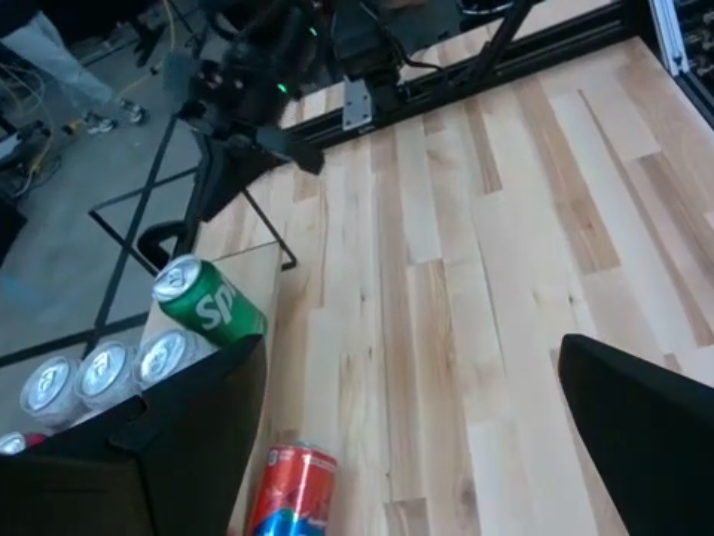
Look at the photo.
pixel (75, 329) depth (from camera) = 221 centimeters
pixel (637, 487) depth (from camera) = 8 centimeters
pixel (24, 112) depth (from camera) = 402 centimeters
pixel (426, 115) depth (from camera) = 74 centimeters
